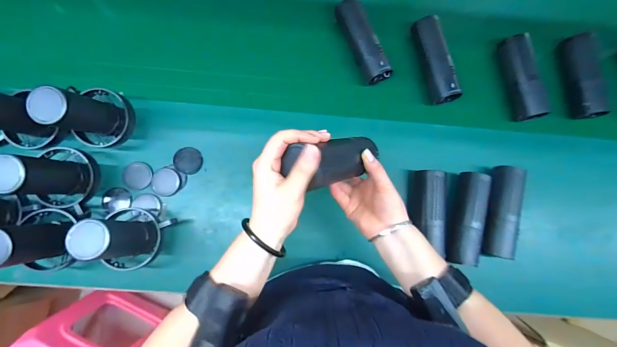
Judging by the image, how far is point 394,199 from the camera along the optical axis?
1.284 feet

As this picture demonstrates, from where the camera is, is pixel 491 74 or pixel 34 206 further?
pixel 491 74

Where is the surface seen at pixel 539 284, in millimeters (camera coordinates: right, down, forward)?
(719, 344, 965)

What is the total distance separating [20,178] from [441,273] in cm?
55.2

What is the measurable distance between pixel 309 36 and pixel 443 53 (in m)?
0.273

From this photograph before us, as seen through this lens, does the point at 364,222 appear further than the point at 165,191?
No

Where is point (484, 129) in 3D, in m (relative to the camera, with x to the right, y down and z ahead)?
(0.370, -0.093, 0.652)

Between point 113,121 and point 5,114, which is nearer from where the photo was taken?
point 5,114

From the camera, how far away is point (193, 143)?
659 millimetres

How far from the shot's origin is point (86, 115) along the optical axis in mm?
512

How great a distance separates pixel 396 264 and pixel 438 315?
3.01 inches

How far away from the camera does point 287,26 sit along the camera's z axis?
2.158ft

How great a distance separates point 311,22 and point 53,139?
525mm

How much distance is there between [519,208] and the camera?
562mm

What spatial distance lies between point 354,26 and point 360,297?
48.2cm

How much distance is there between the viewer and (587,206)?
2.316 feet

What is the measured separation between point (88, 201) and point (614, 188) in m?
1.013

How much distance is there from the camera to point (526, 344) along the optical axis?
0.351 m

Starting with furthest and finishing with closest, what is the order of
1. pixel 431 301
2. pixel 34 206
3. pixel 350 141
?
pixel 34 206, pixel 350 141, pixel 431 301

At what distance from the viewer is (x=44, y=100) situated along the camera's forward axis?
0.413m

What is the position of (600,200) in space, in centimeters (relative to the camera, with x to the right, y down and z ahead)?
(63.0, 5.9, 67.0)

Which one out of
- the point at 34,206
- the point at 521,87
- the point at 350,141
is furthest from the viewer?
the point at 521,87

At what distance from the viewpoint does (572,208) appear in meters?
0.743
